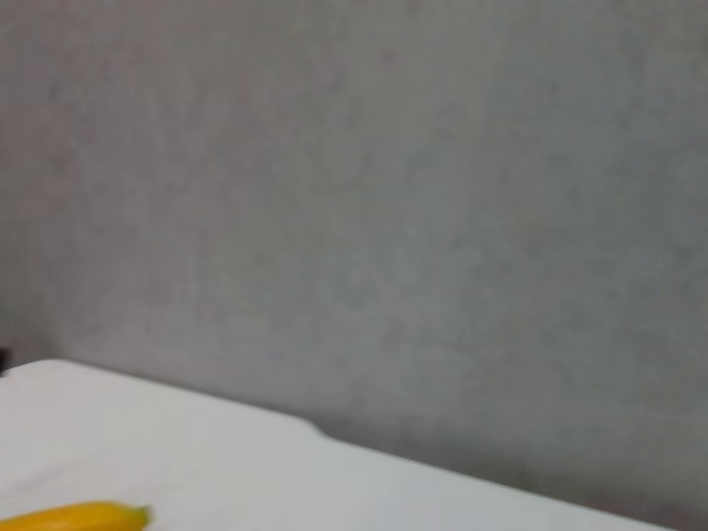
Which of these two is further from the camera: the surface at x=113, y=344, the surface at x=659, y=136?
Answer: The surface at x=113, y=344
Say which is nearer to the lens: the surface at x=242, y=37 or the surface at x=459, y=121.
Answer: The surface at x=459, y=121
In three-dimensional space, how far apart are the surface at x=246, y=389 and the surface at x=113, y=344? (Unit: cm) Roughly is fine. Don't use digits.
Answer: Twenty-one centimetres
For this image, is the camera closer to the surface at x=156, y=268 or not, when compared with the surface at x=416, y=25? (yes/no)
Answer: No
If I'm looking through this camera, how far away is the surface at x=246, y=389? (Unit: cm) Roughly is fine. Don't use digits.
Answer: Seventy-three centimetres
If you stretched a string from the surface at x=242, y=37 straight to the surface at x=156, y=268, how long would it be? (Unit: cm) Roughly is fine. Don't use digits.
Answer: Twenty-eight centimetres
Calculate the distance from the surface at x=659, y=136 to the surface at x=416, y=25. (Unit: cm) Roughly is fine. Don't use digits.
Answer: Twenty-one centimetres
